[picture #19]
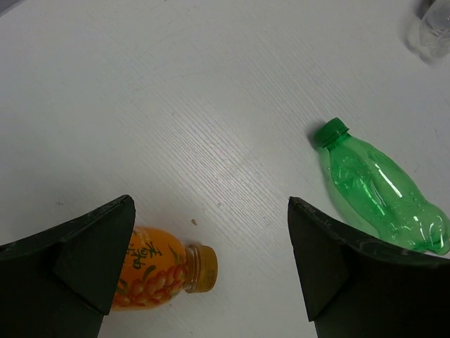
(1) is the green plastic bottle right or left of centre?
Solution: Right.
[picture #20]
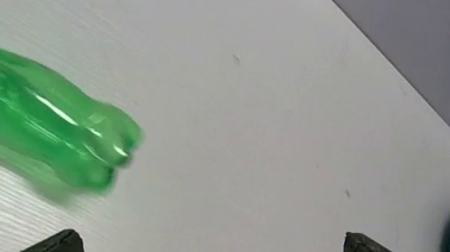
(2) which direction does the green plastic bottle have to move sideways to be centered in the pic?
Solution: Right.
